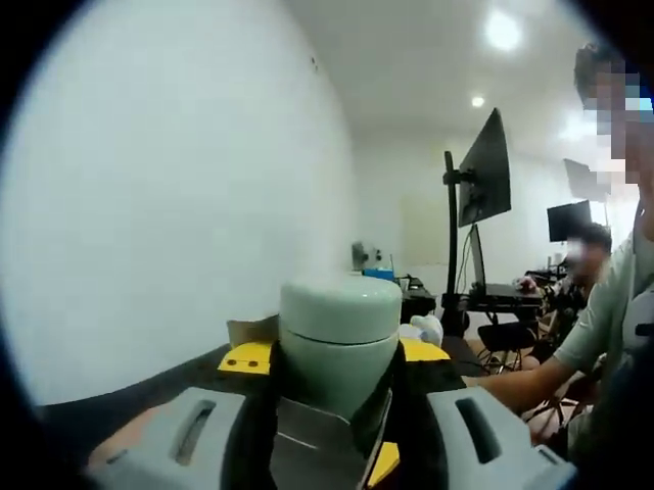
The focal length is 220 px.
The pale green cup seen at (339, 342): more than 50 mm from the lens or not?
yes

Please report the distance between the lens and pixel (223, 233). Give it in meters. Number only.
0.548

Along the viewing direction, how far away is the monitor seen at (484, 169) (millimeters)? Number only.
604

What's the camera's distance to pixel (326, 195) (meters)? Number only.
1.423

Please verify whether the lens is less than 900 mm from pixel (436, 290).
no

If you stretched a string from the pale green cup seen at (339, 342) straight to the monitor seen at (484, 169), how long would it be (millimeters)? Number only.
826

